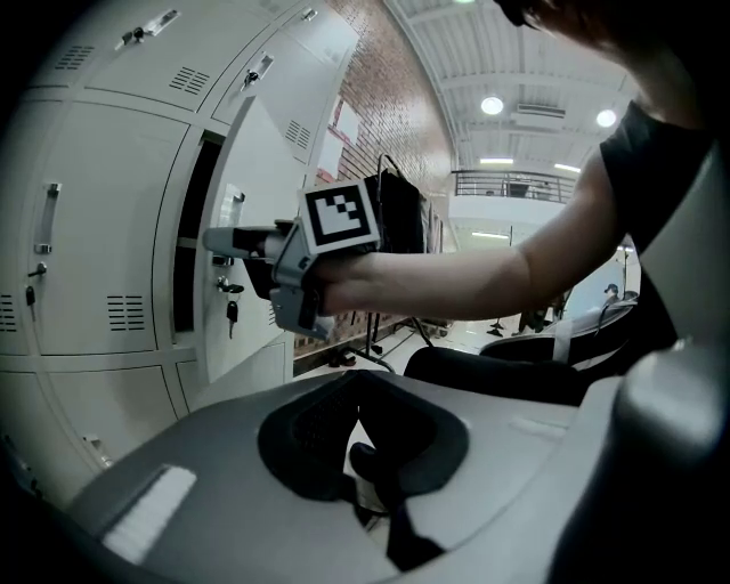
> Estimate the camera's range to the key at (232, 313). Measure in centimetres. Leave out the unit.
20.7
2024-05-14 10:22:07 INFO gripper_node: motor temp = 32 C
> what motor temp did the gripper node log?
32 C
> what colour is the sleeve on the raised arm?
The sleeve is black.
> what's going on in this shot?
A person wearing a hand-mounted device with a black and white square marker is reaching toward an open locker door in a large indoor space.
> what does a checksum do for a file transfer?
It lets you check that the data arrived without being corrupted.
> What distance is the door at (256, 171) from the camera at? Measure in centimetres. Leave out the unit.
20.8
